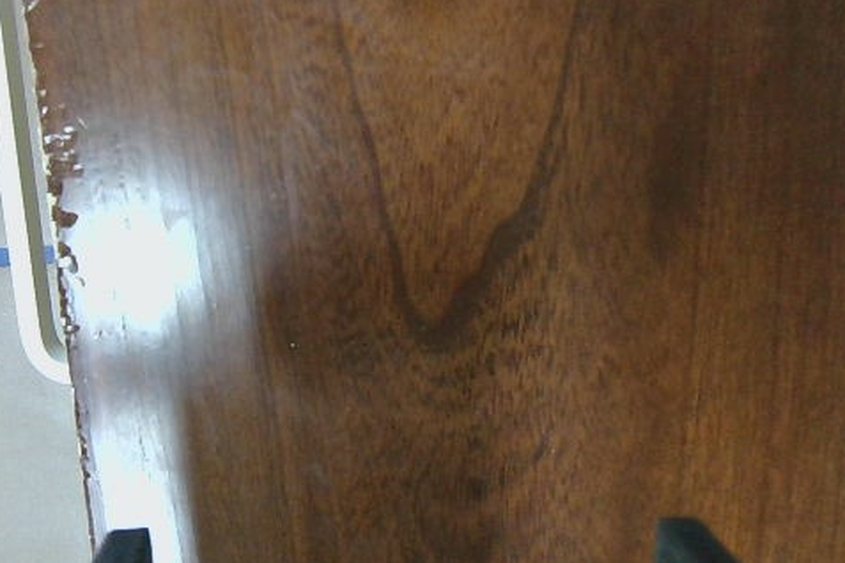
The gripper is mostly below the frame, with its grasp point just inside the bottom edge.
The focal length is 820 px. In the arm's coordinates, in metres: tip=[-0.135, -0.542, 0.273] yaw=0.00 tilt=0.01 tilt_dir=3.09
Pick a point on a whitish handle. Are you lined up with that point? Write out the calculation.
Whitish handle: pixel (9, 138)
Going straight down, the gripper lands at: (382, 415)
Offset right in the image ≈ -0.135 m
Offset up in the image ≈ 0.084 m
Image right, in the arm's axes = (cos(yaw), sin(yaw)) = (cos(0.00), sin(0.00)) = (1.000, 0.000)
Image up, in the arm's axes = (-sin(yaw), cos(yaw)) = (0.000, 1.000)
Move = offset right * image right + offset up * image up = -0.135 * (1.000, 0.000) + 0.084 * (0.000, 1.000) = (-0.135, 0.084) m
New position = tip + move = (-0.135, -0.542) + (-0.135, 0.084) = (-0.270, -0.458) m
Length of the move = sqrt((-0.135)^2 + 0.084^2) = 0.159 m
Lined up (within 0.02 m)? 0.159 >= 0.02, so no
